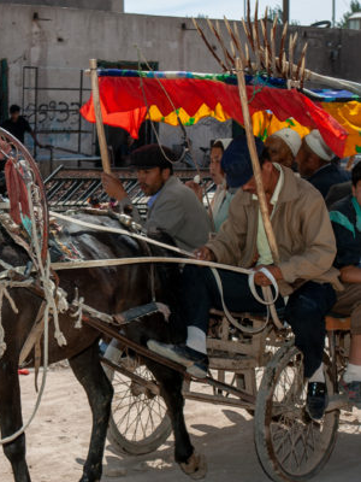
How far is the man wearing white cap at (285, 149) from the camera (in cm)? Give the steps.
Endpoints: (290, 127), (290, 168)
Real size ~ 31.0 cm
Apparent size = 168 - 127 = 41 px
Focal length ~ 910 px
Depth = focal length * real size / apparent size = 910 * 31.0 / 41 = 688.0 cm
